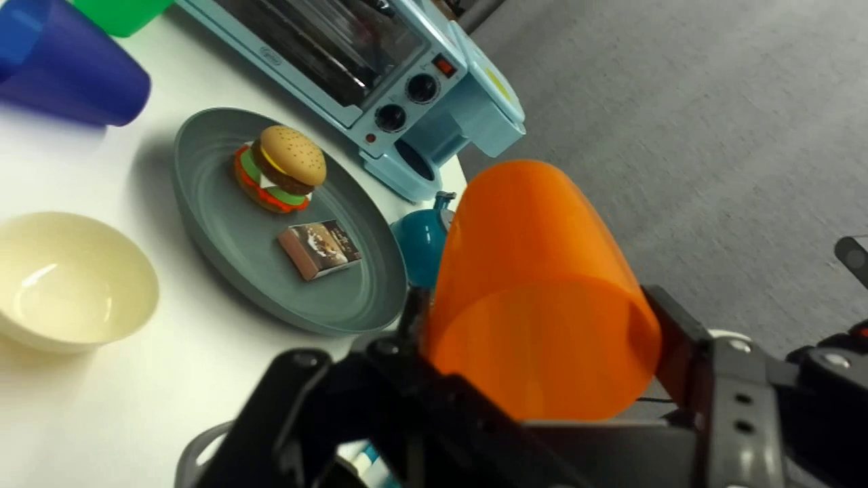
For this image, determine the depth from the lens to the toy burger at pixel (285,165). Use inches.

Close to 16.8 in.

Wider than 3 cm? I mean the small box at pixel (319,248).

yep

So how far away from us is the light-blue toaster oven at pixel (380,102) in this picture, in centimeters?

I'd estimate 61.2 cm.

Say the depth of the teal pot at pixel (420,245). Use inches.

I'd say 23.5 in.

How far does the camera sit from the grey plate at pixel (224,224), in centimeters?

About 40.4 cm from the camera.

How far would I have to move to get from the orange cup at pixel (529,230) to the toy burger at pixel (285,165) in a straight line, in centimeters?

The distance is about 32.1 cm.

